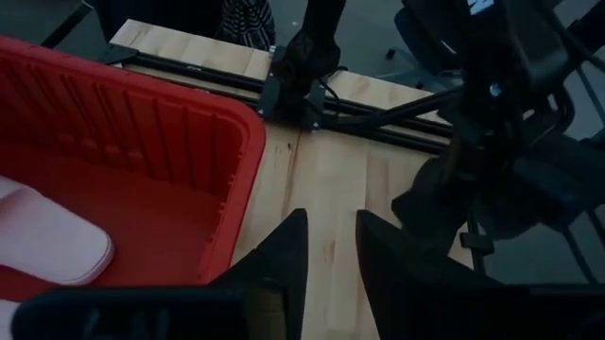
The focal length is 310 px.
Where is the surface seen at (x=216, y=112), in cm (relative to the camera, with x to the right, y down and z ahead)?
(-9.4, -6.5, 32.9)

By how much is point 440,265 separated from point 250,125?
0.28 m

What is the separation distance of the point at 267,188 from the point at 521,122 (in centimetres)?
37.1

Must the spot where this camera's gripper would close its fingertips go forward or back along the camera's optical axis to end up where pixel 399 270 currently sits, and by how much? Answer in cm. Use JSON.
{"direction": "back", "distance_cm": 4.1}

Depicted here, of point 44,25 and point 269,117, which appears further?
point 44,25

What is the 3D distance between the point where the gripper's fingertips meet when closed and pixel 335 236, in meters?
0.40

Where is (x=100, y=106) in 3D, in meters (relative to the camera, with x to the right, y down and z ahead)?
(-0.229, -0.075, 0.340)

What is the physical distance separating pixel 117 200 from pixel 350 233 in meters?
0.36

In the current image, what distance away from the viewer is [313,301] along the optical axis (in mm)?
441

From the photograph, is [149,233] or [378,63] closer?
[149,233]

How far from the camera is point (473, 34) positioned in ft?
0.84

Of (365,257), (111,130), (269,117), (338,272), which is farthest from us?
(269,117)

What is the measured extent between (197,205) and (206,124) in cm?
17.3

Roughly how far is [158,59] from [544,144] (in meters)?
0.66

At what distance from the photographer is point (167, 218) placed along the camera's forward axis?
1.474ft

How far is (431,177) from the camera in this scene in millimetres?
393

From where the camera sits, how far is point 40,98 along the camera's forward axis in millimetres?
347

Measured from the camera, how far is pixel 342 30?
7.849 ft

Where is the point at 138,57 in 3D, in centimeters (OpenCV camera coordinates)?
(-33.7, -23.6, 61.6)

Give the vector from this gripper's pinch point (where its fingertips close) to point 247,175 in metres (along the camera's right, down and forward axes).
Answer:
(-0.066, -0.017, 0.189)

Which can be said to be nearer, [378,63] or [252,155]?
[252,155]

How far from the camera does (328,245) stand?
19.32 inches

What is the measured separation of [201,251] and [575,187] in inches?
16.71

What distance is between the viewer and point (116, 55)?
1.994ft

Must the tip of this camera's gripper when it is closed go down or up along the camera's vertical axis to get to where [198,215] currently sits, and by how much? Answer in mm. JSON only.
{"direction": "down", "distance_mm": 45}

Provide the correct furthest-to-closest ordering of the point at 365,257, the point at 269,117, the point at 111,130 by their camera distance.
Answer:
the point at 269,117
the point at 111,130
the point at 365,257

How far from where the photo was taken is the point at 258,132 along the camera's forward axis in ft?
1.07
